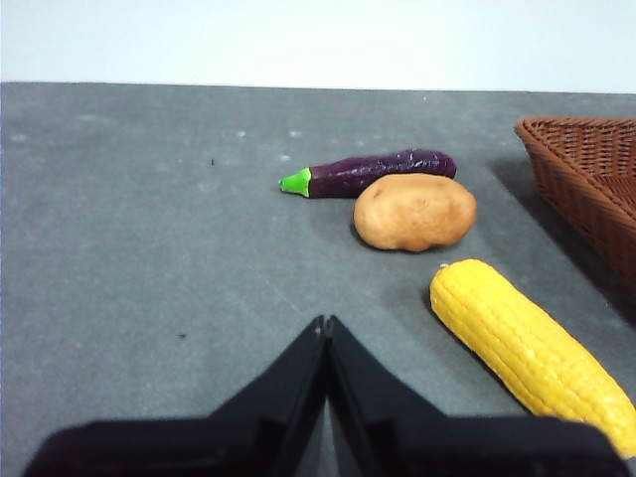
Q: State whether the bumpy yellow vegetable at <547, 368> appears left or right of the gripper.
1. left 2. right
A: 2. right
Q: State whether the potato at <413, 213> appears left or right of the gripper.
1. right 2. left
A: 1. right
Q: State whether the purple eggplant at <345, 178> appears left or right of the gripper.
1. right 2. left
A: 1. right
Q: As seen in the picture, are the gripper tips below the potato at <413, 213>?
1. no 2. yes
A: 2. yes
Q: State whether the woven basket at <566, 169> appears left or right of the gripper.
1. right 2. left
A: 1. right
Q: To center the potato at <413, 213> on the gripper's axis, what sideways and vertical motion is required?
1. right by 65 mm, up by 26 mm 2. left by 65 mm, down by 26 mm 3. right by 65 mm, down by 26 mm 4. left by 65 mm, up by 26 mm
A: 3. right by 65 mm, down by 26 mm
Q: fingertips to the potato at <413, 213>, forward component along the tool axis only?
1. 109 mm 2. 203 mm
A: 2. 203 mm
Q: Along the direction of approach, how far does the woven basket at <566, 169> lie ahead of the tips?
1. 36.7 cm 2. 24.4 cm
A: 2. 24.4 cm
